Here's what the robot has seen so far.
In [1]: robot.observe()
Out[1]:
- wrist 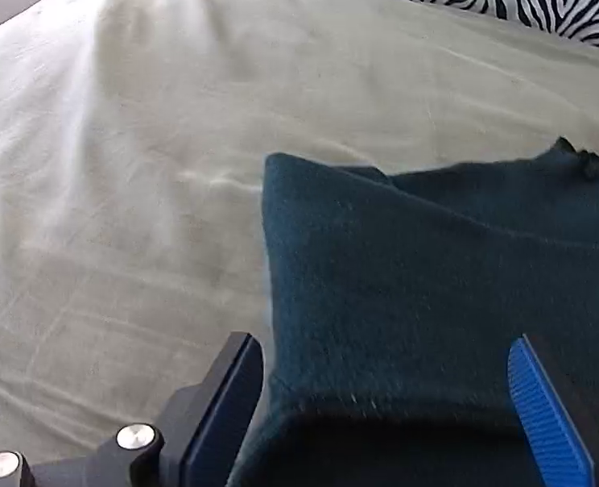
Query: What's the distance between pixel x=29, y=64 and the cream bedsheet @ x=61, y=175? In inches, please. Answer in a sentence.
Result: The Euclidean distance from pixel x=29, y=64 to the cream bedsheet @ x=61, y=175 measures 7.7 inches.
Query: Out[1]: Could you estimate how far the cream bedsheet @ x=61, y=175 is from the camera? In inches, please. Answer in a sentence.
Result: The cream bedsheet @ x=61, y=175 sits 10.6 inches from the camera.
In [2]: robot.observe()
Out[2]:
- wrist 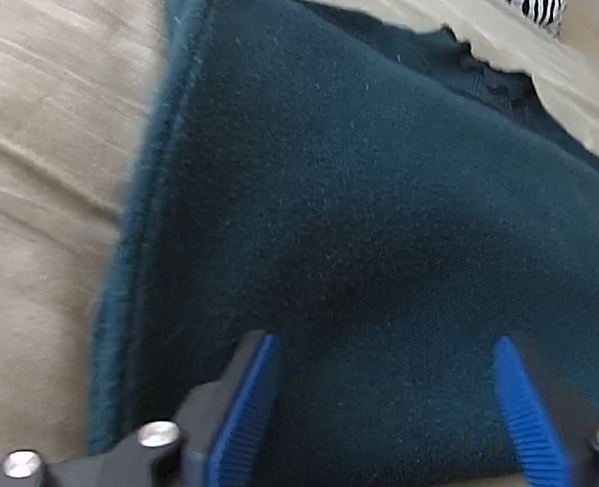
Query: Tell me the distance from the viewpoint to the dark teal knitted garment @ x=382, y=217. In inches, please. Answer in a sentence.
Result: The camera depth at the dark teal knitted garment @ x=382, y=217 is 7.2 inches.
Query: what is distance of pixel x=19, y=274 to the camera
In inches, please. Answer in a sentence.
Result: In camera coordinates, pixel x=19, y=274 has a depth of 4.6 inches.
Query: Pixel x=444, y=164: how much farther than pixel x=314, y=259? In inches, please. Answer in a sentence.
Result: Pixel x=444, y=164 is more remote from the camera than pixel x=314, y=259 by 2.4 inches.
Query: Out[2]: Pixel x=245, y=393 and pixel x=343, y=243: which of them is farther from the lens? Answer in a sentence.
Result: Seen from the camera, of pixel x=245, y=393 and pixel x=343, y=243 the further one is pixel x=343, y=243.
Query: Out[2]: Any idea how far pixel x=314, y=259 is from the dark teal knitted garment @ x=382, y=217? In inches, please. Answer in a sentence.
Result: The segment joining pixel x=314, y=259 and the dark teal knitted garment @ x=382, y=217 has a length of 1.5 inches.
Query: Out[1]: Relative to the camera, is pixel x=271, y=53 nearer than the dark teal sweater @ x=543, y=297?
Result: No.
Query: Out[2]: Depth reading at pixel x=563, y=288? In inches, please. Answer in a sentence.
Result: The camera depth at pixel x=563, y=288 is 9.0 inches.
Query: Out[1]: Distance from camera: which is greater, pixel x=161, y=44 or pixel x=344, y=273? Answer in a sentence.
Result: Between pixel x=161, y=44 and pixel x=344, y=273, the one lying at greater depth is pixel x=161, y=44.
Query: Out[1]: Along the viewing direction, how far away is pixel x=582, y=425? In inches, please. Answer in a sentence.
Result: In camera coordinates, pixel x=582, y=425 has a depth of 2.8 inches.
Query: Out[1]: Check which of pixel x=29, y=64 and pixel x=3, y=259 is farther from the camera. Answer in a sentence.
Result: Depth comparison of pixel x=29, y=64 and pixel x=3, y=259: the farther is pixel x=29, y=64.
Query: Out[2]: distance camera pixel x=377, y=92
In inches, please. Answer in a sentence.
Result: The depth of pixel x=377, y=92 is 9.0 inches.
